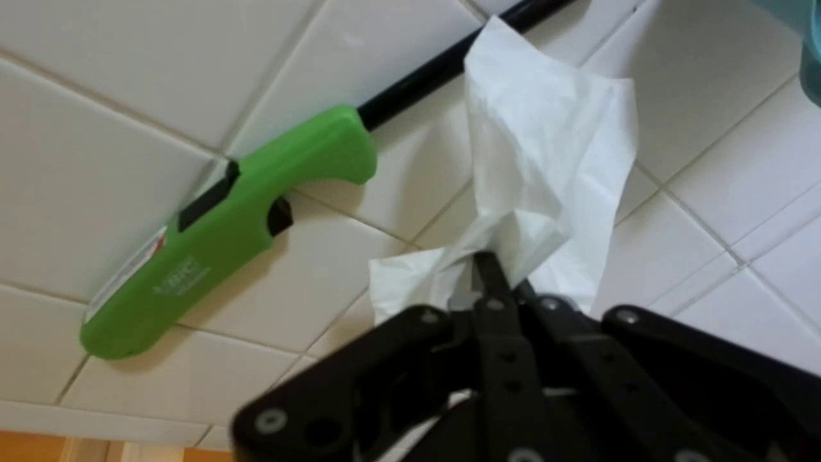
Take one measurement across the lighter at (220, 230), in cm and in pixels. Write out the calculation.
Actual span ≈ 3.6 cm
Edge pixels: (196, 198), (246, 263)
Span in the image = sqrt((246 - 196)^2 + (263 - 198)^2) = 82 px
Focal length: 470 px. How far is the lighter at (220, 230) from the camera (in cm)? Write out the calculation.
Distance from the camera = focal length * actual span / span in the image = 470 * 3.6 / 82 = 20.6 cm
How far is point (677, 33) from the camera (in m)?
0.21
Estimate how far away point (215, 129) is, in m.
0.19
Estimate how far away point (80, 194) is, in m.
0.20
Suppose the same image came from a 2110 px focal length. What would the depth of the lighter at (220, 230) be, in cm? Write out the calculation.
Distance from the camera = focal length * actual span / span in the image = 2110 * 3.6 / 82 = 92.6 cm
